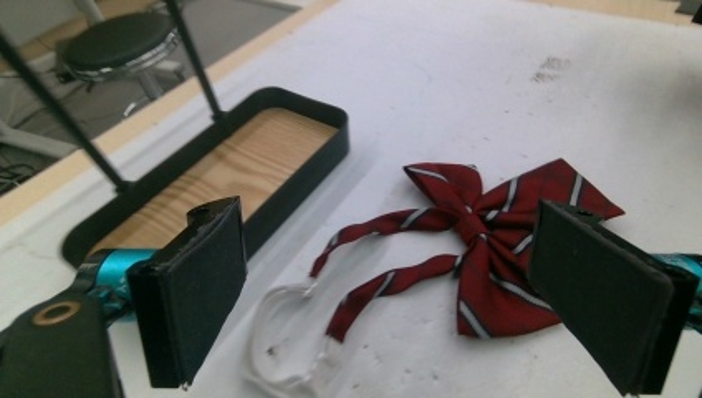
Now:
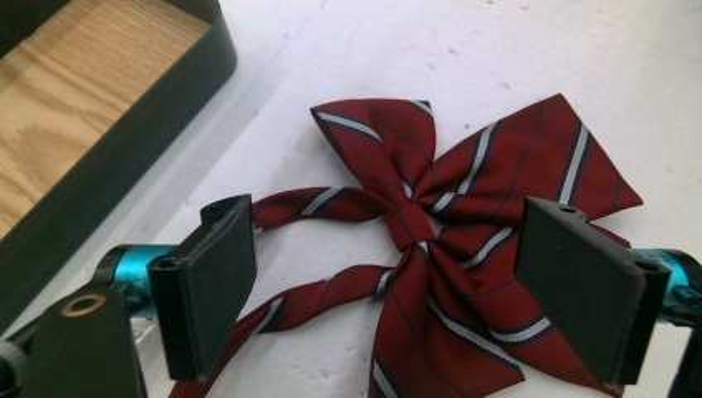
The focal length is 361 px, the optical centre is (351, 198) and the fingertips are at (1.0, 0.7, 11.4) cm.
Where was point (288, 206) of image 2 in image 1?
[393, 221]
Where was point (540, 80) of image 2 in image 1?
[546, 152]
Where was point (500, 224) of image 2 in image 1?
[531, 229]
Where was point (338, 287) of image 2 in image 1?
[429, 267]
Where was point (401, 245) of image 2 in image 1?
[468, 239]
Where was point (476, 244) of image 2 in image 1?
[517, 239]
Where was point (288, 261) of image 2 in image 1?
[394, 254]
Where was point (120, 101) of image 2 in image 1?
[284, 168]
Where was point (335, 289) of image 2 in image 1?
[427, 268]
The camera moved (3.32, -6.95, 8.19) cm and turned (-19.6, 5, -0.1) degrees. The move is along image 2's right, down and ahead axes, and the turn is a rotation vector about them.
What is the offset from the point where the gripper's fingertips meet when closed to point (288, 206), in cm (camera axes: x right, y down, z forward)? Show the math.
In image 1: (393, 221)
Lens distortion: small
Corrected for the turn = (393, 221) rotated by (19.6, -5, 0.1) degrees = (362, 95)
Disparity in y = 95 − 206 = -111 px
Pixels from centre = 95 − 198 = -103 px
Depth = (focal length × move down − pixels from centre × move ahead) ÷ disparity = (361 × (-6.95) − (-103) × 8.19) ÷ (-111) = (-2508.95 − (-843.57)) ÷ (-111) = -1665.38 ÷ (-111) = 15.0 cm
Right of the camera = (x − centre x) × depth ÷ focal length = (288 − 351) × 15.0 ÷ 361 = -2.6 cm
Down from the camera = (y − centre y) × depth ÷ focal length = (206 − 198) × 15.0 ÷ 361 = 0.3 cm
From the fingertips = (right, down, depth) − fingertips = (-2.6, 0.3, 15.0) − (1.0, 0.7, 11.4) = (-3.6, -0.4, 3.6) cm
Is that point where the fingertips would close? no
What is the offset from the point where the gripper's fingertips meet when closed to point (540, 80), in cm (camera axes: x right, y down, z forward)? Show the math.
In image 1: (546, 152)
Lens distortion: small
Corrected for the turn = (546, 152) rotated by (19.6, -5, 0.1) degrees = (525, 21)
Disparity in y = 21 − 80 = -59 px
Pixels from centre = 21 − 198 = -177 px
Depth = (focal length × move down − pixels from centre × move ahead) ÷ disparity = (361 × (-6.95) − (-177) × 8.19) ÷ (-59) = (-2508.95 − (-1449.63)) ÷ (-59) = -1059.32 ÷ (-59) = 18.0 cm
Right of the camera = (x − centre x) × depth ÷ focal length = (540 − 351) × 18.0 ÷ 361 = 9.4 cm
Down from the camera = (y − centre y) × depth ÷ focal length = (80 − 198) × 18.0 ÷ 361 = -5.9 cm
From the fingertips = (right, down, depth) − fingertips = (9.4, -5.9, 18.0) − (1.0, 0.7, 11.4) = (8.4, -6.6, 6.6) cm
Is that point where the fingertips would close? no
